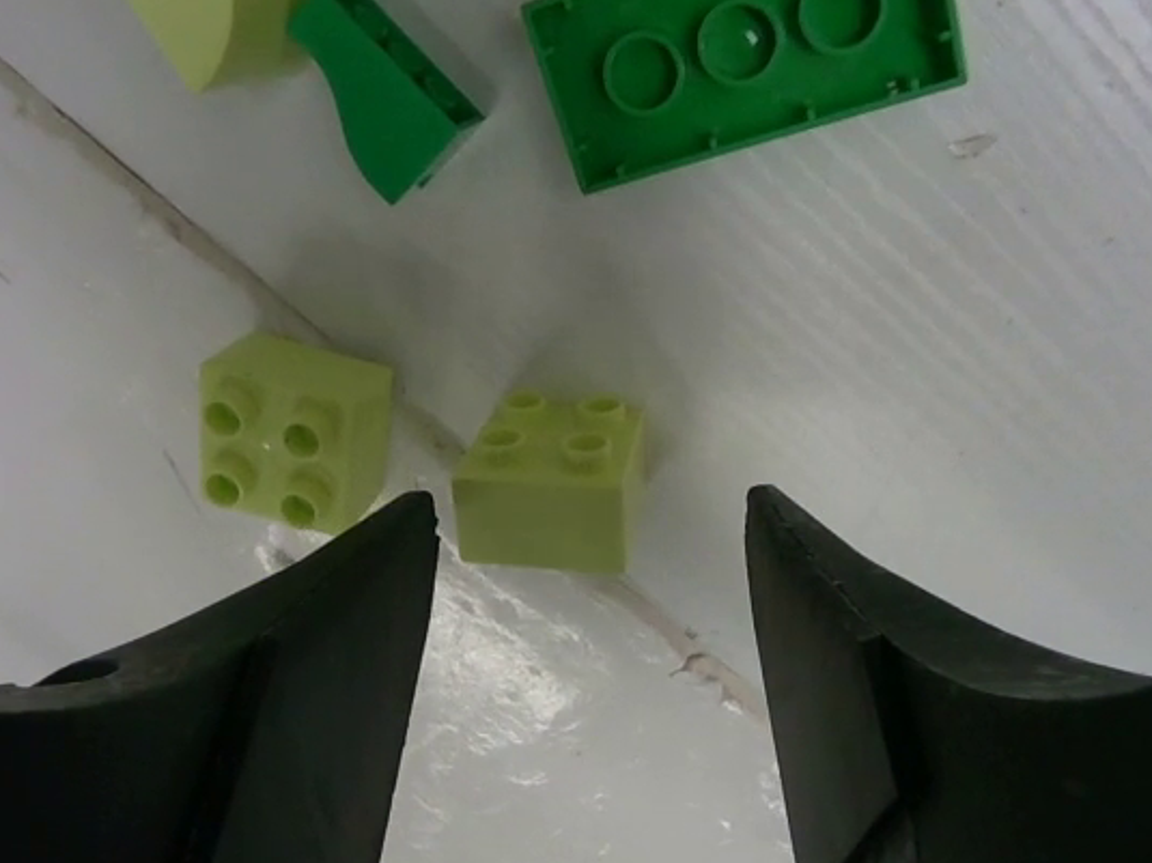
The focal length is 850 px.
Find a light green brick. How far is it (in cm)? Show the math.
Position in the image: (298, 414)
Opposite edges: (203, 409), (387, 458)
Span in the image = sqrt((387 - 203)^2 + (458 - 409)^2) = 190 px
True span ≈ 3.7 cm
Depth = focal length * true span / span in the image = 850 * 3.7 / 190 = 16.6 cm
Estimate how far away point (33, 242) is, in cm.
17.9
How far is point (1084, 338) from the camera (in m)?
0.157
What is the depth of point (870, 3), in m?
0.129
